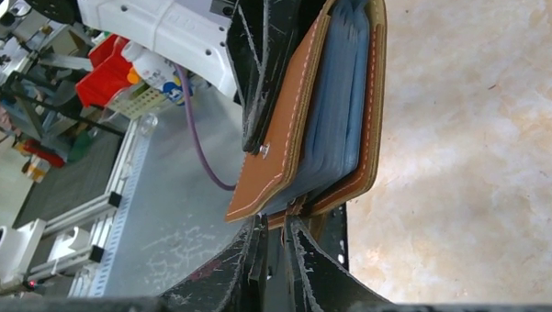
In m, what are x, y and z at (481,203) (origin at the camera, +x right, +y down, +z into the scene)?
(0.196, 0.045, 0.372)

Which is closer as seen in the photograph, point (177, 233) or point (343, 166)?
point (343, 166)

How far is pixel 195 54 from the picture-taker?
1.476 ft

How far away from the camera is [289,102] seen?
0.451ft

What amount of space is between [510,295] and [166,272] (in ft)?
1.537

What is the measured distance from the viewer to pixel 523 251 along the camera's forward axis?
0.328m

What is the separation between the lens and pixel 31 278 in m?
0.844

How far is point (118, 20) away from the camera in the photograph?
1.433 feet

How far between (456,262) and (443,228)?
0.037 metres

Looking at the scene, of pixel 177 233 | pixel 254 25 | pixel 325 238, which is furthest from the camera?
pixel 177 233

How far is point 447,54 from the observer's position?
0.495 meters

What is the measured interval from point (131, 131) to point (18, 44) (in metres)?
2.191

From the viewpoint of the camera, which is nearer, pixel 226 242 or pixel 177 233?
pixel 226 242

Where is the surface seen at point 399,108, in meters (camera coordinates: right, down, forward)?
(0.155, -0.059, 0.498)

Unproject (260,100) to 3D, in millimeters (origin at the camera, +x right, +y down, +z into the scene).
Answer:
(-7, -24, 177)

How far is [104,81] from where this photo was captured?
2.851 feet

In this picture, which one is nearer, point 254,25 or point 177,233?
point 254,25

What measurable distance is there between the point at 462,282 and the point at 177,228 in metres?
0.447

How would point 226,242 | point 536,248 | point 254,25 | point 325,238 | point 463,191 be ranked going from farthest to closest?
1. point 226,242
2. point 325,238
3. point 463,191
4. point 536,248
5. point 254,25

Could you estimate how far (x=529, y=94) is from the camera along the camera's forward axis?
0.399 meters

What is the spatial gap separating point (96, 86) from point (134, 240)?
37.4cm

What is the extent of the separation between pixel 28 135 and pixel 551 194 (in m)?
3.529

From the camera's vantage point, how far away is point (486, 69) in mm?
448
